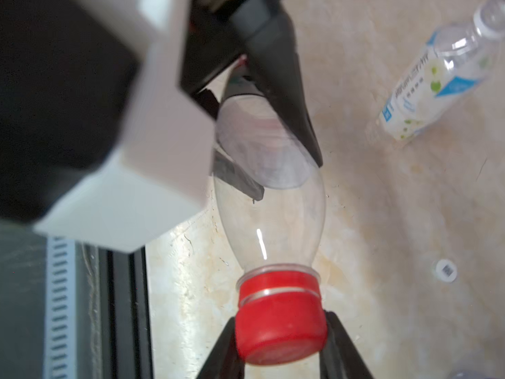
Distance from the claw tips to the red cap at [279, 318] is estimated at 2.7 centimeters.
